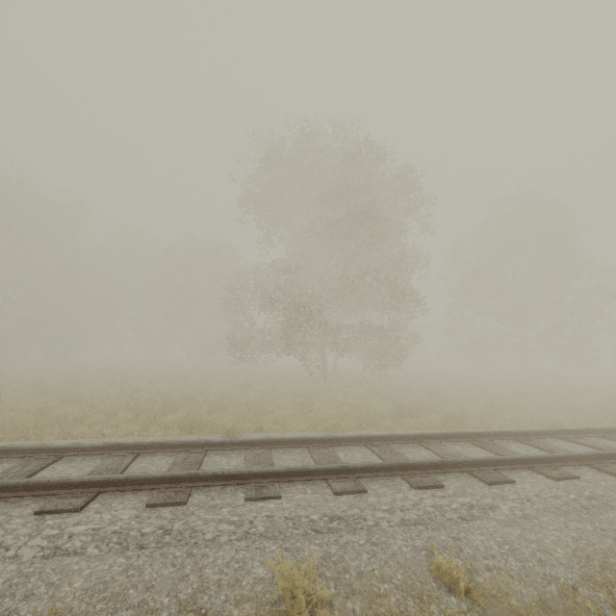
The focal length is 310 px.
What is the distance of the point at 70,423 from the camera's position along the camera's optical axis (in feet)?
29.2

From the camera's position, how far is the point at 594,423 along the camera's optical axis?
414 inches

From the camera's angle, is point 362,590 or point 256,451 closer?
point 362,590

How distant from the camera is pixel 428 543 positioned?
3.35 metres

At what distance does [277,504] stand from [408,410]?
8.22 metres

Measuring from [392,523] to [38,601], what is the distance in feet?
11.8

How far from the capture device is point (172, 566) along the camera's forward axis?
308 cm

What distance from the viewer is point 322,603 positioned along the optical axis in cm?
275

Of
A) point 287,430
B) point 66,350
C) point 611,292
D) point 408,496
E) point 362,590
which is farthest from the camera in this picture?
point 66,350

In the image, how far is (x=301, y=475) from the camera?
4695 millimetres

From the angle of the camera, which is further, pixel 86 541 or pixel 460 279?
pixel 460 279

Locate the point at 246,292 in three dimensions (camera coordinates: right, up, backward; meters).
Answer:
(-4.15, 1.08, -20.94)

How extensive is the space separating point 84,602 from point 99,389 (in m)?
15.9

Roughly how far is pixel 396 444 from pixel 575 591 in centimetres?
370

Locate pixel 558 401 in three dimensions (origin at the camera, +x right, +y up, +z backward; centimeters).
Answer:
(1114, -417, -1368)

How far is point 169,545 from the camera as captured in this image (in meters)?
3.39

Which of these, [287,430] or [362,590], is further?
[287,430]

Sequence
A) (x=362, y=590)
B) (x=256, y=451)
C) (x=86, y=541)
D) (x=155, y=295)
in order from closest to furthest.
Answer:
(x=362, y=590) → (x=86, y=541) → (x=256, y=451) → (x=155, y=295)

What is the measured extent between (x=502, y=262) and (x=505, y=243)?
181 cm

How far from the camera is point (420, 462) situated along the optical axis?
16.5 ft

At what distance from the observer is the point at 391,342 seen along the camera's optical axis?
18172 millimetres
